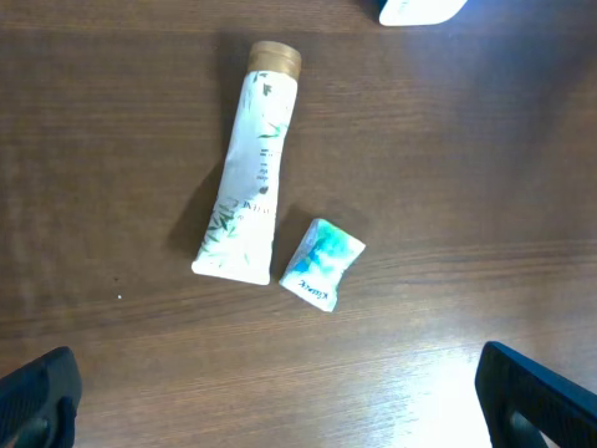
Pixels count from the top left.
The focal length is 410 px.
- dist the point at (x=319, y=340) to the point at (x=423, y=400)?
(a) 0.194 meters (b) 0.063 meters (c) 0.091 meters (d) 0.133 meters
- (d) 0.133 meters
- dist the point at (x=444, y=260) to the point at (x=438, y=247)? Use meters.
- 0.016 meters
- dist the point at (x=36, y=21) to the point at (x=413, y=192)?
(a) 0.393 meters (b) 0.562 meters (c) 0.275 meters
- (a) 0.393 meters
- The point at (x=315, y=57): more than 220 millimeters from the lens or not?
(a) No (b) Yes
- (b) Yes
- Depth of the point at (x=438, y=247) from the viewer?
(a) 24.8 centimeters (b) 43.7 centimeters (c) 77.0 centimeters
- (b) 43.7 centimeters
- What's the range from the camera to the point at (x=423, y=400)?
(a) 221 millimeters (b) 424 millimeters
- (b) 424 millimeters
